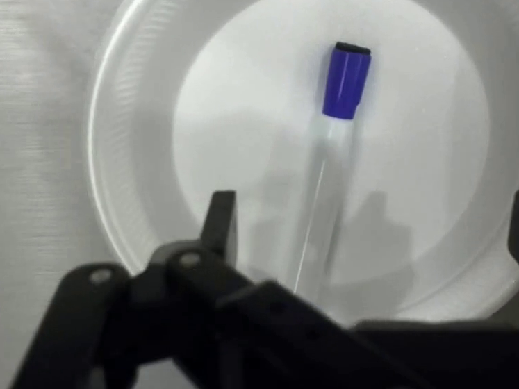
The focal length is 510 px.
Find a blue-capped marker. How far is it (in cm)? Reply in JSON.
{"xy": [349, 60], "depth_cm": 22.2}
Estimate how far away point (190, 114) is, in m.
0.24
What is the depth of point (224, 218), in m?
0.14
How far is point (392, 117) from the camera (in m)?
0.25
